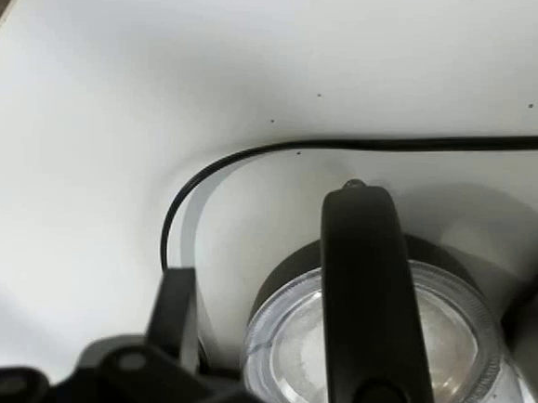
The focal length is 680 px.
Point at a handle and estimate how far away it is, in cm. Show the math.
Position in the image: (369, 312)
Endpoints: (324, 318), (417, 306)
Apparent size = sqrt((417 - 324)^2 + (318 - 306)^2) = 94 px
Real size: about 3.5 cm
Depth = focal length * real size / apparent size = 680 * 3.5 / 94 = 25.3 cm
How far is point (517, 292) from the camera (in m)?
0.424
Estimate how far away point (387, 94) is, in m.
0.359
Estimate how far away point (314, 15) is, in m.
0.339
